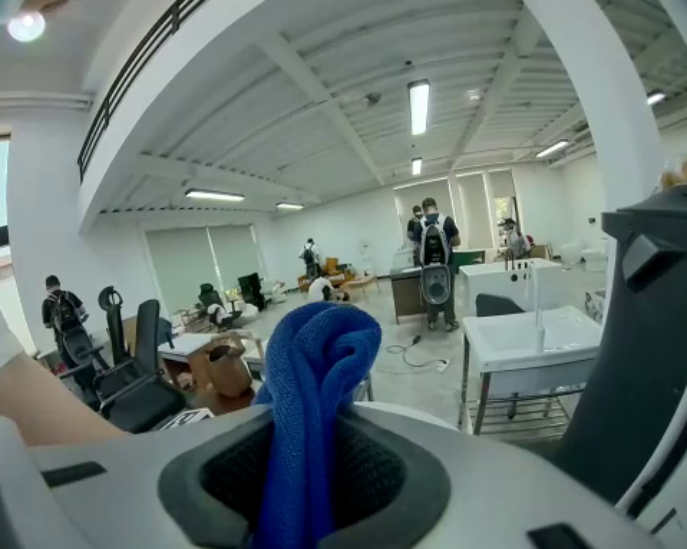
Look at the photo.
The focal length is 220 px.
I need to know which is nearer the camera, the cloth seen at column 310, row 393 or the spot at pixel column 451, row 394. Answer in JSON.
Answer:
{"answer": "cloth seen at column 310, row 393"}
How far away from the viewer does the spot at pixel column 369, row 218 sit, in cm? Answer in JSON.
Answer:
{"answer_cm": 540.6}
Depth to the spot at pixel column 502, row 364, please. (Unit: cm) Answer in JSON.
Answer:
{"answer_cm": 72.9}
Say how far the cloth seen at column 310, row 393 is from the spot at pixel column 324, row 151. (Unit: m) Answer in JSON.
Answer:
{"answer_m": 3.894}
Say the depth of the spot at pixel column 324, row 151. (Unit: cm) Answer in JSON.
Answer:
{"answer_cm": 335.8}
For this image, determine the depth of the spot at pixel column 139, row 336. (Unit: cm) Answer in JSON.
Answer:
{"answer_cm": 93.4}
